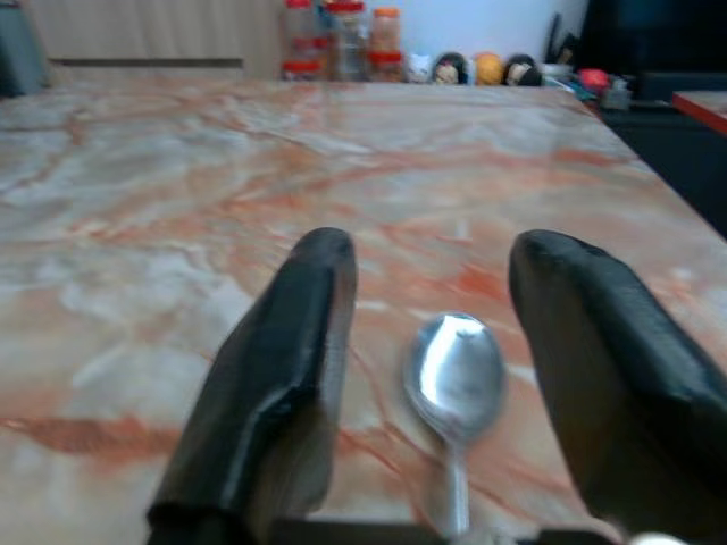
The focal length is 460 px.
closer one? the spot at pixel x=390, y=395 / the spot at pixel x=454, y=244 spot at pixel x=390, y=395
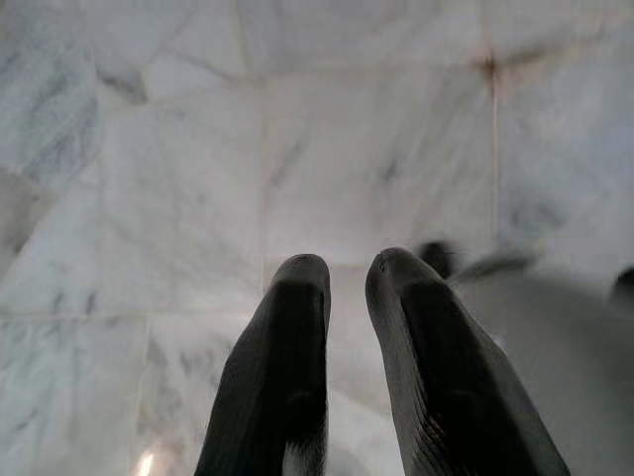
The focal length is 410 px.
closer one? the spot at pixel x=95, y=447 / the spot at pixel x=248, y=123 spot at pixel x=248, y=123
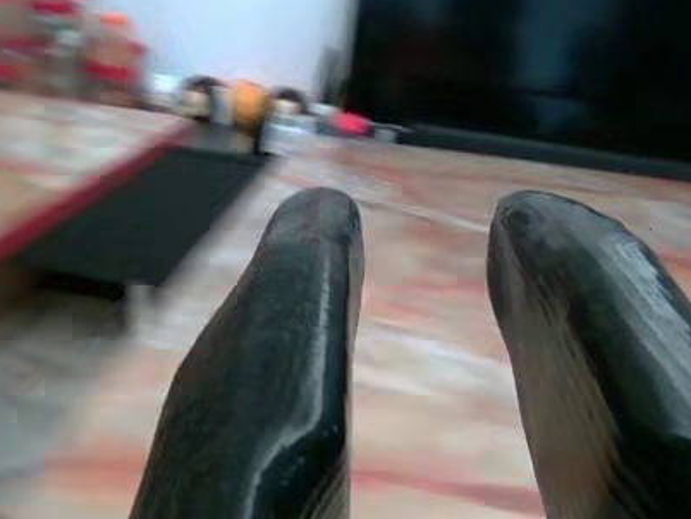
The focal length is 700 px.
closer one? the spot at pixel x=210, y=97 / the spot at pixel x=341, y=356 spot at pixel x=341, y=356
